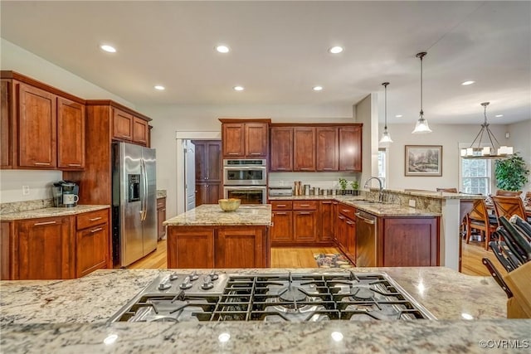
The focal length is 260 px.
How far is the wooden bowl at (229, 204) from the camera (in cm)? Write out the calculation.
Edge pixels: (218, 204), (240, 203)
Real size ≈ 24.1 cm
Size in pixels = √((240 - 218)² + (204 - 203)²) = 22 px
Depth = focal length · real size / size in pixels = 260 · 24.1 / 22 = 284.8 cm
